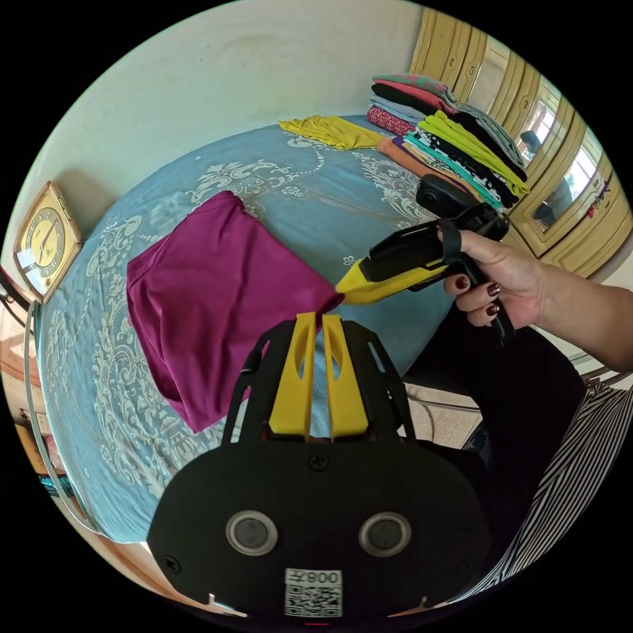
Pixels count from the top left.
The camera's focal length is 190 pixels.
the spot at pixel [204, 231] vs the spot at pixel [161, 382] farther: the spot at pixel [204, 231]
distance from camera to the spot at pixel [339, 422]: 0.064 meters
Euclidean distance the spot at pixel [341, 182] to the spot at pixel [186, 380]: 0.607 meters
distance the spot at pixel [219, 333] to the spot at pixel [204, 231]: 0.241 meters
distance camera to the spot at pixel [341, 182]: 0.455 meters
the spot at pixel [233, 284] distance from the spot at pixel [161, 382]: 0.215 meters
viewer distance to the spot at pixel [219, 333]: 0.267 meters
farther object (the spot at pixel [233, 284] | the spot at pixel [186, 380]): the spot at pixel [233, 284]
